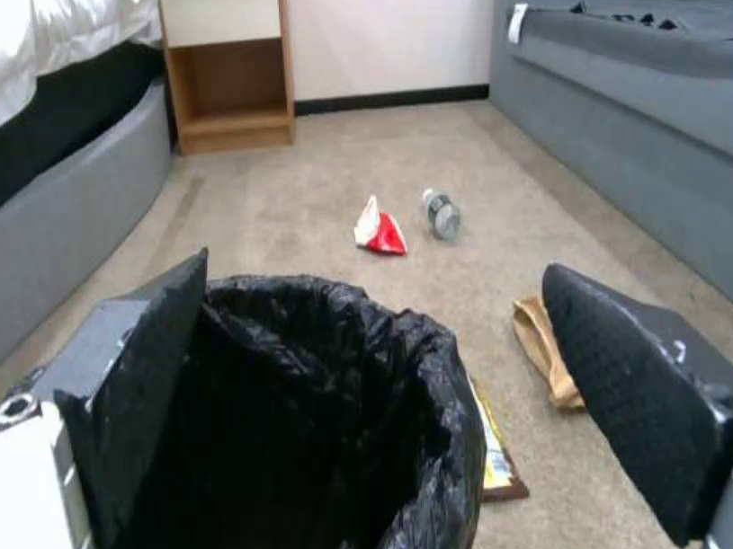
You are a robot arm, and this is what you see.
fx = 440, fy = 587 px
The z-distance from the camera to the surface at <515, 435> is 0.60 m.
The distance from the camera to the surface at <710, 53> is 0.79 m.
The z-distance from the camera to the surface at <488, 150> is 1.43 m.
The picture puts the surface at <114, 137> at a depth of 1.02 m.
